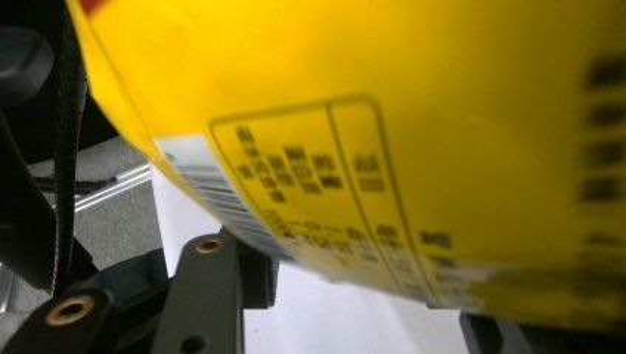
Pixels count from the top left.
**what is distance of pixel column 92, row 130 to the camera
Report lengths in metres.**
Its depth is about 1.177 m.

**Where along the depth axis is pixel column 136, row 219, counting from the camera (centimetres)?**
Depth: 112.9 cm.

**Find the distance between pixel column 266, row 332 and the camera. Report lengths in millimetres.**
Estimated at 153 mm.

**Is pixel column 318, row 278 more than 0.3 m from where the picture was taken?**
No

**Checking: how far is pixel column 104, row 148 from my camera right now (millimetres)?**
It's 1360 mm away.

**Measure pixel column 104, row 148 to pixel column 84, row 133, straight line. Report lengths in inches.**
About 7.6 in.

